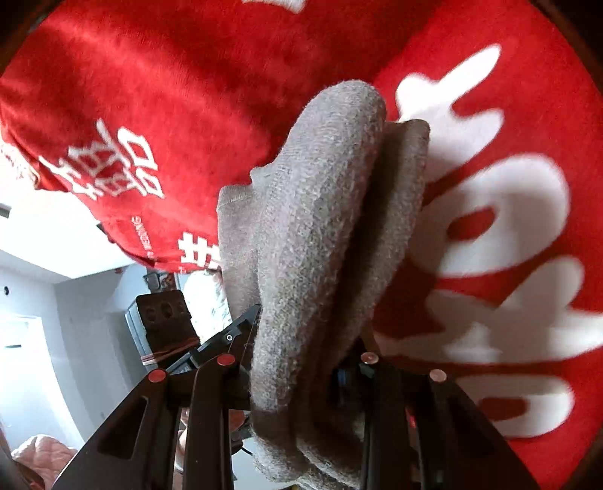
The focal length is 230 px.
From the camera, how far is the spot at (458, 361)? Give it in cm. Roughly is fine. Return JSON.

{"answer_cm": 13}

Tell me how far into the scene the spot at (420, 241) sits, measured from the camera. Give it in cm. Roughly is fine. Return JSON.

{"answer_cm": 16}

how far is it the spot at (194, 142) to the spot at (433, 160)
Give it in cm. Roughly is fine. Return JSON.

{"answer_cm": 26}

closest to cam between the spot at (266, 90) and the spot at (479, 287)? Return JSON.

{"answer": "spot at (479, 287)"}

Please verify whether the lens is less than 40cm from the spot at (381, 66). Return JSON.

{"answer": true}

Tell me if the spot at (433, 160) is beyond 9cm from the camera. Return JSON.

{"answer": true}

the camera and the spot at (194, 142) more than 40cm apart? Return JSON.

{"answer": false}

Distance from the spot at (381, 66) to the spot at (266, 90)? Give it in cm. Roughly is fine. Return JSON.

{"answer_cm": 12}

